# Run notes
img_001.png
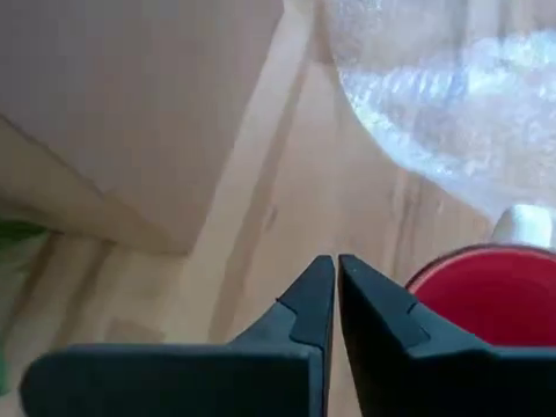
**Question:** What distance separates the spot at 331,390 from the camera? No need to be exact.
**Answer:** About 22 cm

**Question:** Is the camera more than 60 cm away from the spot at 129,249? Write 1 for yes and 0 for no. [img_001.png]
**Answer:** 0

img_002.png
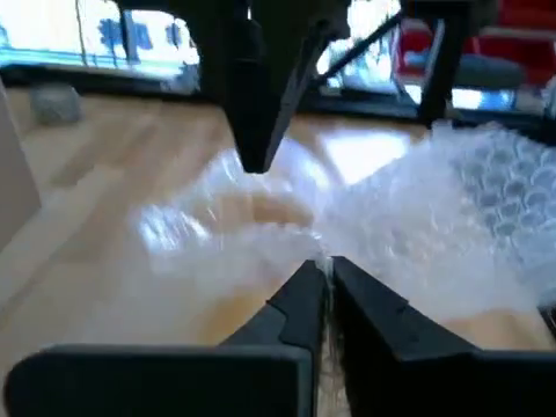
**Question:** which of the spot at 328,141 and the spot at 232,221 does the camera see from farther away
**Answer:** The spot at 328,141

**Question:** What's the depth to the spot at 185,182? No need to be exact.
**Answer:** About 44 cm

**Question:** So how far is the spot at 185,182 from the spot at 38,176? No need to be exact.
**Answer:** About 16 cm

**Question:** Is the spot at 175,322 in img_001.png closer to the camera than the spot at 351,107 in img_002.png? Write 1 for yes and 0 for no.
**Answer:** 1

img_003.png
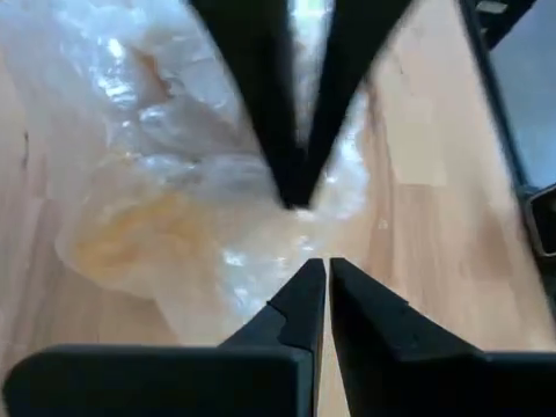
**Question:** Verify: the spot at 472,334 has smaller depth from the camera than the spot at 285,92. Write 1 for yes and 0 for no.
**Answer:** 0

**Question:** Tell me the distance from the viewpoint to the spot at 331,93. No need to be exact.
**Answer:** About 10 cm

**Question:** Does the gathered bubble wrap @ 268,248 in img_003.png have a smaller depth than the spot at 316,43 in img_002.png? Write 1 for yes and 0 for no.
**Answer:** 0

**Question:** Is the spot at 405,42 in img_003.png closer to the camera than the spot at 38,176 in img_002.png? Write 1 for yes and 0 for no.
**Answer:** 1

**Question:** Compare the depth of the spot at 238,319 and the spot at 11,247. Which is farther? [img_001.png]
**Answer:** The spot at 11,247

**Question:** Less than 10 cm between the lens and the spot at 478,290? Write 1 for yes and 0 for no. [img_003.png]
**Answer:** 0

